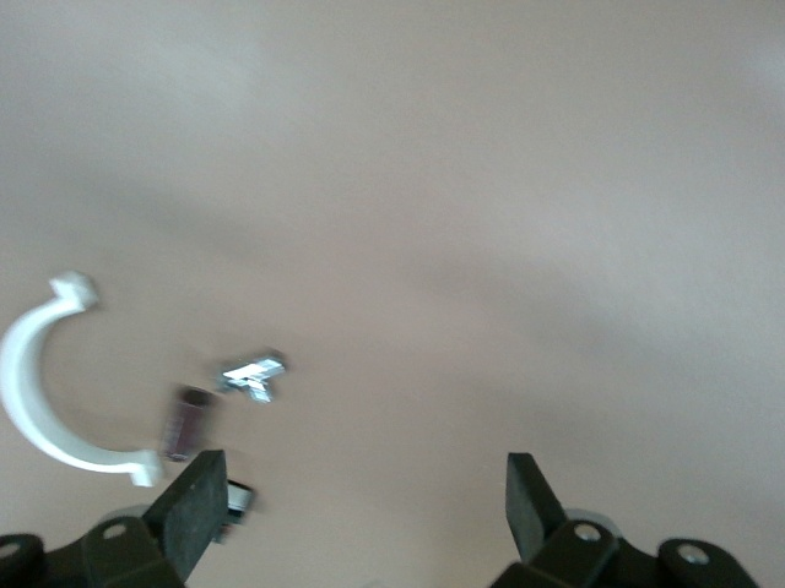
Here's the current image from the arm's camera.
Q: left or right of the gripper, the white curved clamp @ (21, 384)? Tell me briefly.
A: For the white curved clamp @ (21, 384), it's left.
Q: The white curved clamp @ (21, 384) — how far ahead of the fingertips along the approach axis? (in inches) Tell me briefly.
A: Estimated 9.6 inches.
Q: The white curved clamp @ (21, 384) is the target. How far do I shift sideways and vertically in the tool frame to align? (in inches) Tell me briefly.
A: You'd move 12.5 inches to the left and 1.3 inches down.
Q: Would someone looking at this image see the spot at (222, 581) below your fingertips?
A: Yes.
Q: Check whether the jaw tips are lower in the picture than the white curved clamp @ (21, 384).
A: Yes.
